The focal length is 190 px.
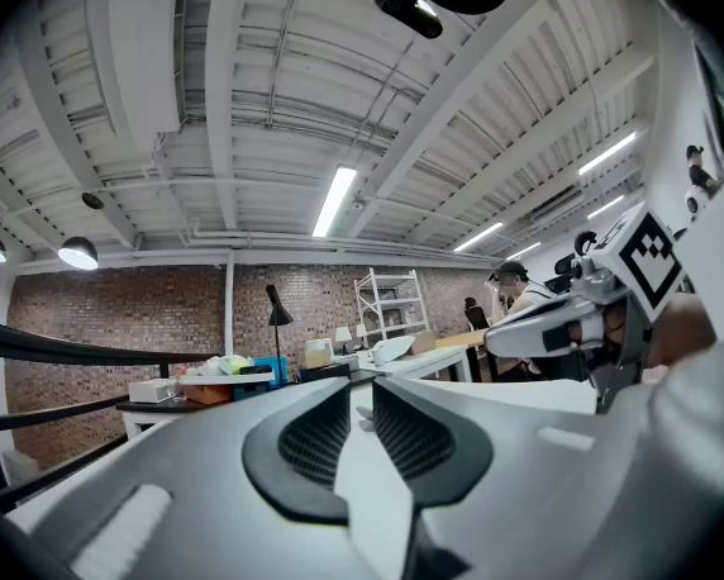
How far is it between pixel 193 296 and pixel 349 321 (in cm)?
262.7

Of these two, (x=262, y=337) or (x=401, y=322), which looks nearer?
(x=262, y=337)

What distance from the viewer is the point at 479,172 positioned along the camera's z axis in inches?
100.87

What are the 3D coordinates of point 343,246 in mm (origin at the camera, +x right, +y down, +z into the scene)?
(-331, -796, 3393)

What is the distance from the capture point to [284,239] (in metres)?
2.85

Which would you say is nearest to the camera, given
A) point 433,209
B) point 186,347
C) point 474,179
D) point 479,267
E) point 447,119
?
point 447,119

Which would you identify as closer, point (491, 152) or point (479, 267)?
point (491, 152)

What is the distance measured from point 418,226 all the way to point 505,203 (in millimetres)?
2057

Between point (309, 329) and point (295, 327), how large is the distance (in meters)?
0.23

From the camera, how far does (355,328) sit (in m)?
3.36

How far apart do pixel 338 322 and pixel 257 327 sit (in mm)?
1333

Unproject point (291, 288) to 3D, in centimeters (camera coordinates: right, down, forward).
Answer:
(-118.8, -2.9, 310.3)

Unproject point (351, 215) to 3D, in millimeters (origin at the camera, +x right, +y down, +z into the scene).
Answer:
(-171, -1213, 2982)

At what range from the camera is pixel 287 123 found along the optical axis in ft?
4.89

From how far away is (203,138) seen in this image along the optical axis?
1.27 metres

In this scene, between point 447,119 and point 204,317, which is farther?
point 204,317

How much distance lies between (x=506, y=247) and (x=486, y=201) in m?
2.58

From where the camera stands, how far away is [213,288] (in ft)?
8.28

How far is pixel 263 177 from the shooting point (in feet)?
6.72

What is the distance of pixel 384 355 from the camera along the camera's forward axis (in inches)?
42.07

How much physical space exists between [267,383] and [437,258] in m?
4.87

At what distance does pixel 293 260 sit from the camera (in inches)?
127.27

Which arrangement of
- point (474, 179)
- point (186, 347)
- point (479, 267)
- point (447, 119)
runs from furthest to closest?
point (479, 267) → point (474, 179) → point (186, 347) → point (447, 119)
